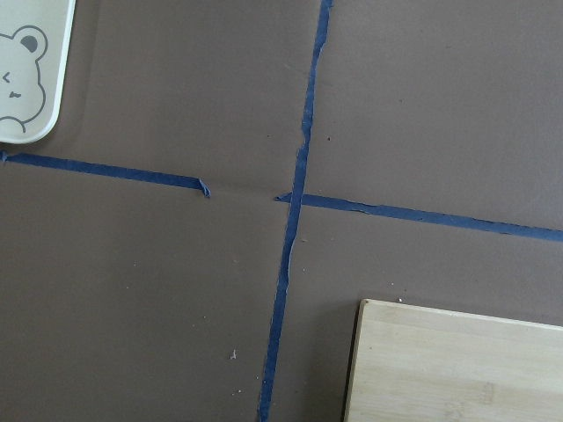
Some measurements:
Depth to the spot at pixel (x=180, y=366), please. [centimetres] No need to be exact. The depth is 37 centimetres.
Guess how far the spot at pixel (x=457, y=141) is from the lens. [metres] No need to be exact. Close to 0.37 metres.
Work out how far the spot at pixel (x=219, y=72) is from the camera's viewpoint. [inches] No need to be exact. It's about 15 inches away.
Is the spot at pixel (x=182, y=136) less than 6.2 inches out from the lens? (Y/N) N
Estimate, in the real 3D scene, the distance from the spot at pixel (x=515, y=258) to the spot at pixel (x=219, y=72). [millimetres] Looks like 321 millimetres.
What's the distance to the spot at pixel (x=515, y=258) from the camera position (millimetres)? Roughly 369 millimetres.
